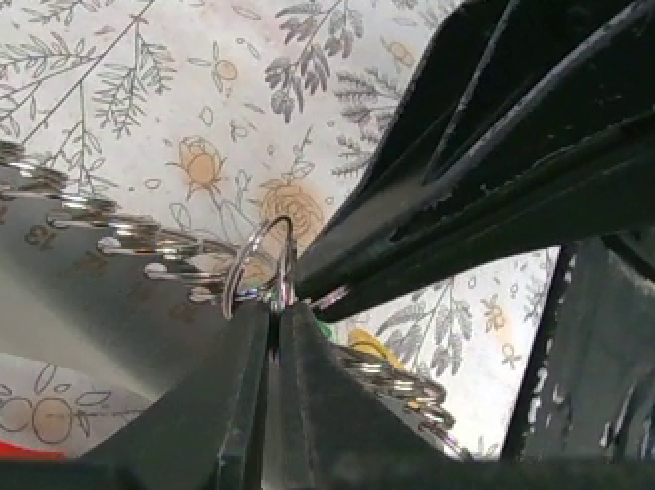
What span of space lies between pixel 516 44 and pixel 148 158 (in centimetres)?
14.0

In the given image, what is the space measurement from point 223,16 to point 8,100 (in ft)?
0.332

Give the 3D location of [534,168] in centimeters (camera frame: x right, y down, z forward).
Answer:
(3.7, -1.4, 14.1)

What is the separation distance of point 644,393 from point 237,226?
197 mm

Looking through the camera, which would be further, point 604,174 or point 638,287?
point 638,287

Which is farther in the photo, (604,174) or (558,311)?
(558,311)

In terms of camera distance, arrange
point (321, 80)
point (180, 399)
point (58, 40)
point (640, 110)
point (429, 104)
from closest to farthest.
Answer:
point (180, 399) < point (640, 110) < point (429, 104) < point (58, 40) < point (321, 80)

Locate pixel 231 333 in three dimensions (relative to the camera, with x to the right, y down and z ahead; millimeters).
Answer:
(-16, 14, 125)

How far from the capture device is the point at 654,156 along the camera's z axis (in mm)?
133

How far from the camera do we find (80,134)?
0.251 m

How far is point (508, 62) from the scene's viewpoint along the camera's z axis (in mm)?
165

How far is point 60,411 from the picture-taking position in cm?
21.1

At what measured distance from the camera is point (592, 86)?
13.0 cm

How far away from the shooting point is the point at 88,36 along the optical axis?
26.9 cm

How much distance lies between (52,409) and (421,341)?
0.451 ft

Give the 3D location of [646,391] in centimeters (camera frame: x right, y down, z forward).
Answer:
(13.8, 6.3, 34.5)

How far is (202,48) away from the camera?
11.63 inches

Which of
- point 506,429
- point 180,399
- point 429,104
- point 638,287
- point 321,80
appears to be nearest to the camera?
point 180,399

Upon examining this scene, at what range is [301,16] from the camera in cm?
33.5

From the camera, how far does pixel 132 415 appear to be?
0.222 m

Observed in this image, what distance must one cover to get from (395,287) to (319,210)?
137mm

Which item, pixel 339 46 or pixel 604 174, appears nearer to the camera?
pixel 604 174

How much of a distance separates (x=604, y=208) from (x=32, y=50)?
19.6cm
